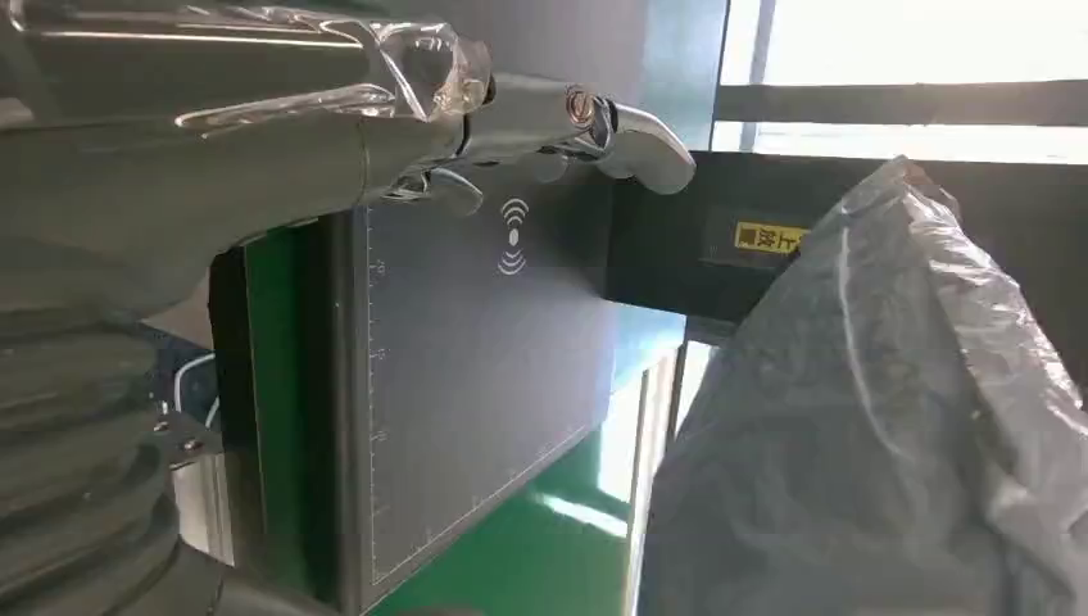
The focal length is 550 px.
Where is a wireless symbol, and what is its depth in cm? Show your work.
Position in the image: (515, 208)
Endpoints: (512, 275), (514, 199)
Span in pixels = √((514 - 512)² + (275 - 199)²) = 76 px
Real span ≈ 5.5 cm
Depth = focal length · real span / span in pixels = 550 · 5.5 / 76 = 39.8 cm
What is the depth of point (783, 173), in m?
0.432
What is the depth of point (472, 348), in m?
0.379
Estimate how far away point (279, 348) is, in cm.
28.4
